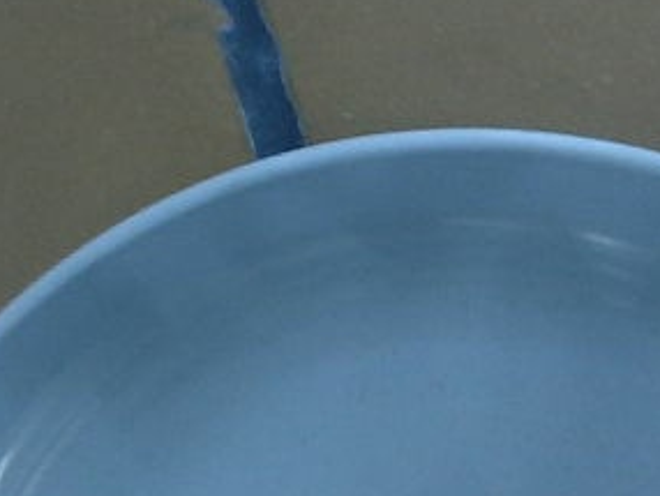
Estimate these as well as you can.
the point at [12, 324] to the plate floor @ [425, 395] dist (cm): 6.3
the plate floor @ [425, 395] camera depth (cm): 16.8
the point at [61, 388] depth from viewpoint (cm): 16.7
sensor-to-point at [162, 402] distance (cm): 17.2
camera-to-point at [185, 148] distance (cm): 18.4
